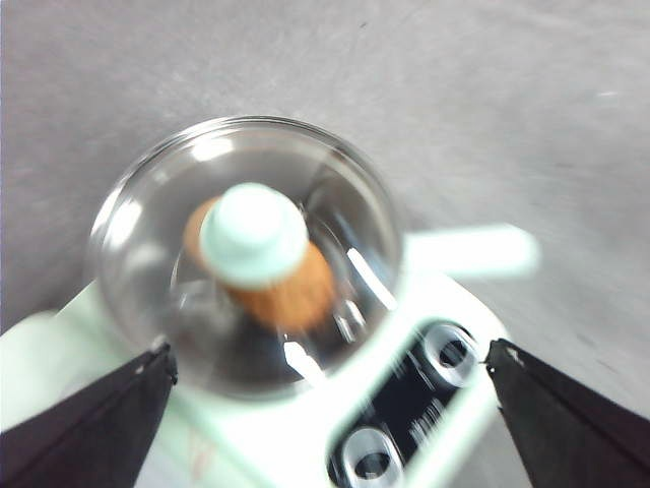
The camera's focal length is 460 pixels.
How far is the knob at <255, 234> from where the picture was taken? (Unit: centimeters)
20.2
Point <551, 141> or point <245, 151>: which one is nearer the camera?
point <245, 151>
How far off is point <391, 427> from whoever took this picture? (Unit: centimeters)
29.0
How distant is point <280, 82> from point <76, 304>? (Unit: centimeters)
27.1
What is the Euclidean distance between the knob at <255, 234> and point <350, 158>? (Unit: centimeters)
8.4
Tell me whether point <61, 221> is closer to the camera than point <280, 82>.
Yes
Find the depth of point <76, 304>. (Unit: centimeters)
30.2
